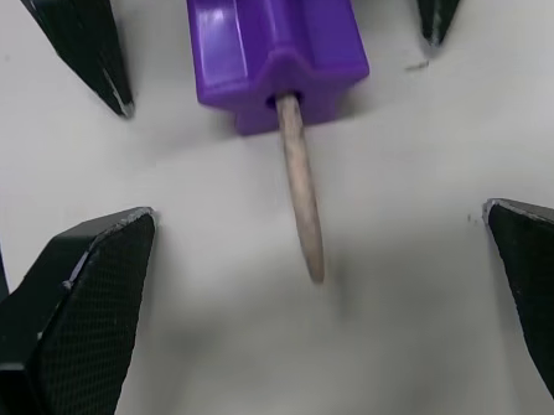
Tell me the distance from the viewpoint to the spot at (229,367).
0.100 m
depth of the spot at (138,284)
0.092 m
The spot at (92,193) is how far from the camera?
0.109 m
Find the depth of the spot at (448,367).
0.098 m
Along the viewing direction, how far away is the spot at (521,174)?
0.106 m
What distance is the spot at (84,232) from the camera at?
0.079 m
